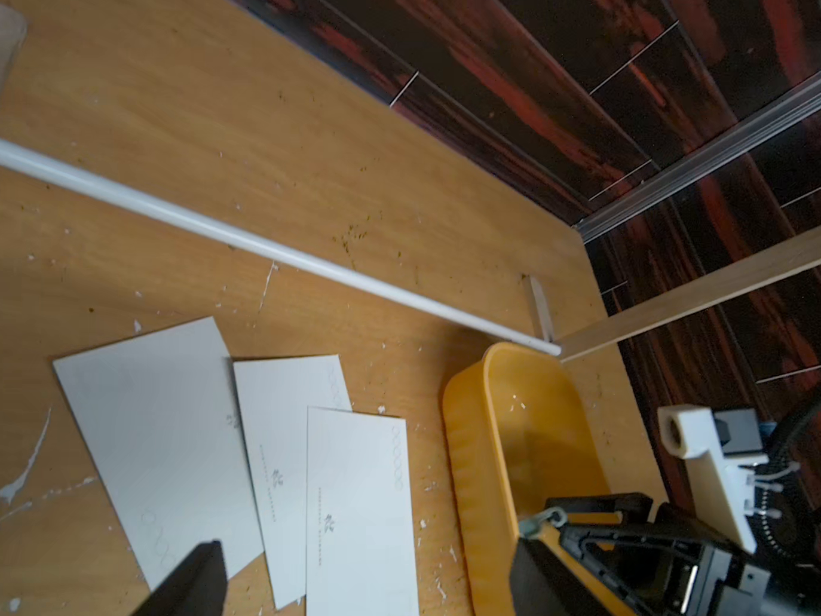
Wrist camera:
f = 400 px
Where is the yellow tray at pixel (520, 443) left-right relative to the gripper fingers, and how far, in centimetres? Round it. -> It's 17 centimetres right.
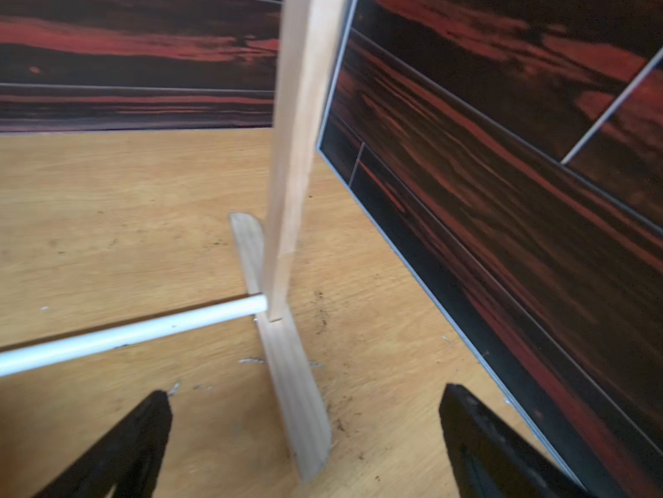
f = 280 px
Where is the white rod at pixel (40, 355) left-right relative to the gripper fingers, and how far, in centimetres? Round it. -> It's 16 centimetres left.
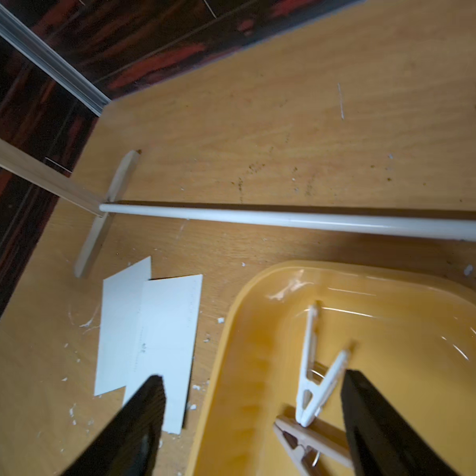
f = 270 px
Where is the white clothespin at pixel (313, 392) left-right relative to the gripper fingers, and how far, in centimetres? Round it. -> It's 5 centimetres right.
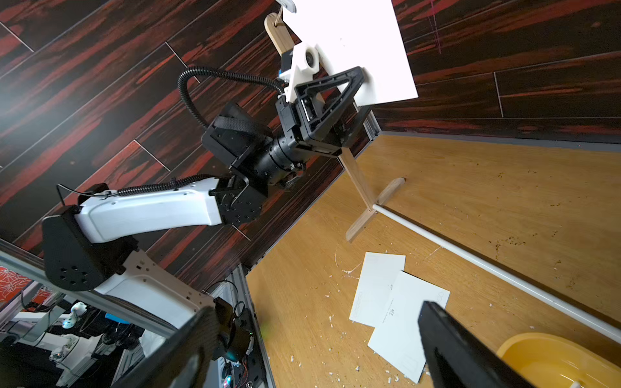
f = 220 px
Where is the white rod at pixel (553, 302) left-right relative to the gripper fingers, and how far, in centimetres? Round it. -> It's 31 centimetres right.
